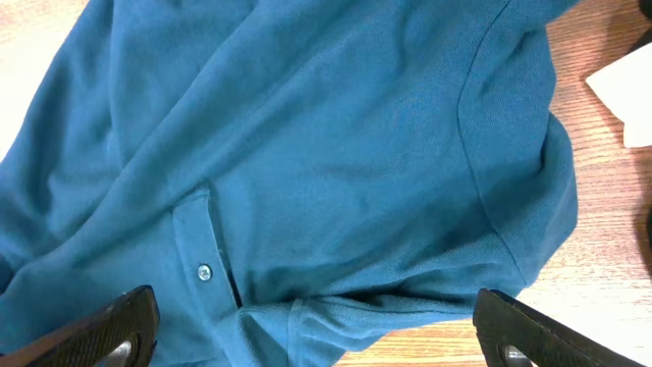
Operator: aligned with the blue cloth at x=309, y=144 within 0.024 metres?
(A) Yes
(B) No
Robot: A
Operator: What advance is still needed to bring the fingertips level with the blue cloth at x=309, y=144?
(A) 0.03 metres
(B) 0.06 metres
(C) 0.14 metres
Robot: C
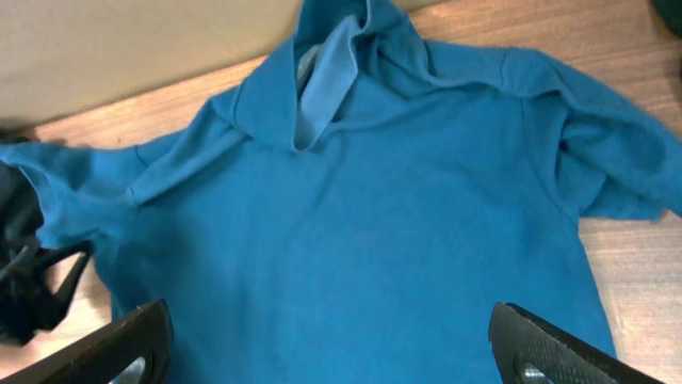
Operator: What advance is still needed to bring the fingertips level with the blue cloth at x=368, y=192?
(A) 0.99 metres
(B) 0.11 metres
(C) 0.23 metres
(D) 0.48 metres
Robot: C
